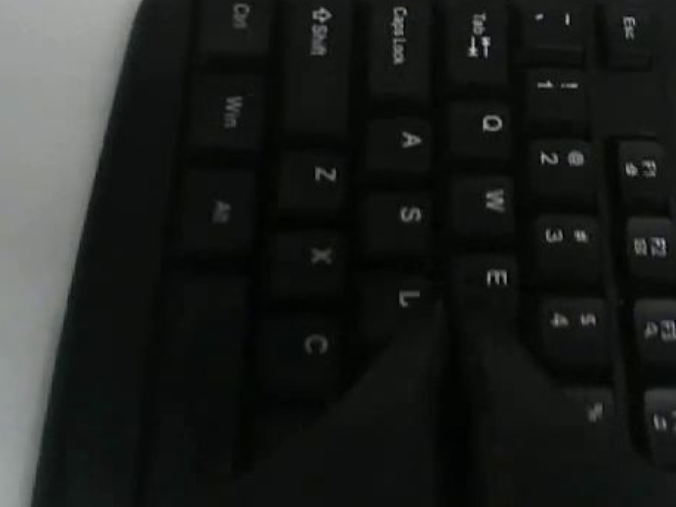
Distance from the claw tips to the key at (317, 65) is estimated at 8.4 centimeters.
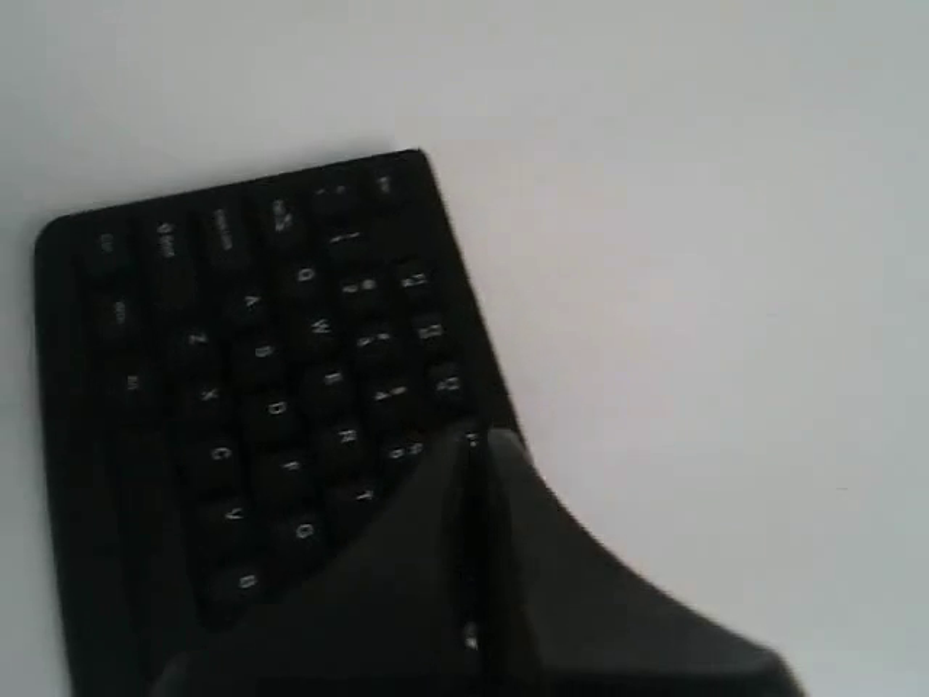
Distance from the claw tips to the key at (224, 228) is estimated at 16.1 centimeters.
